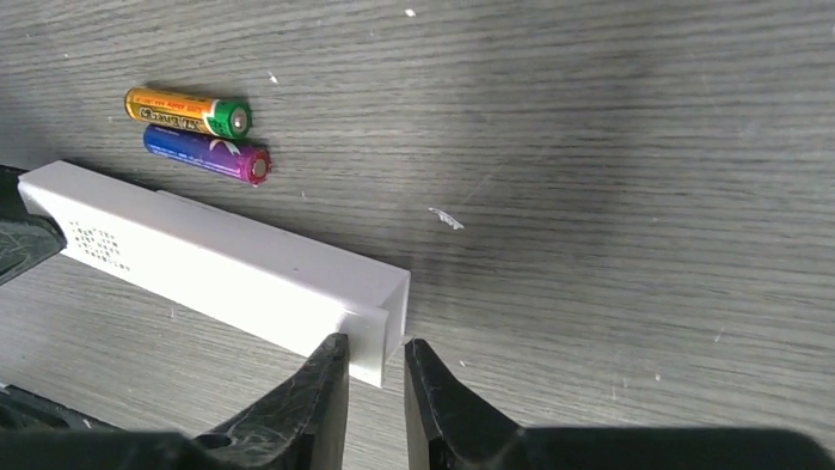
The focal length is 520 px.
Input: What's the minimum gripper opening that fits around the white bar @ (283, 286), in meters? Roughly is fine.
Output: Around 0.03 m across.
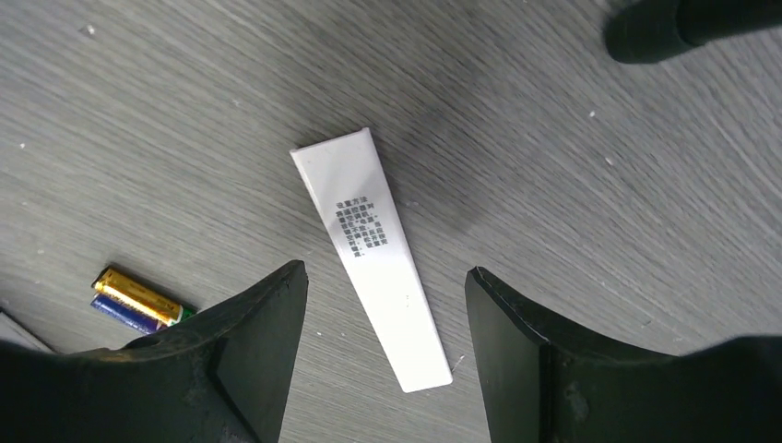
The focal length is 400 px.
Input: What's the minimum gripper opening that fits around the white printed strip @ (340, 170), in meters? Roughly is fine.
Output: Around 0.03 m across.
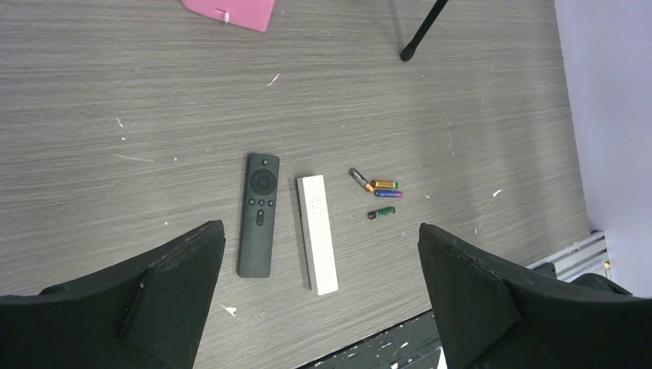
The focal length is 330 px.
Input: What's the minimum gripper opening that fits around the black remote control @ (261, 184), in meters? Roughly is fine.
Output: Around 0.04 m across.
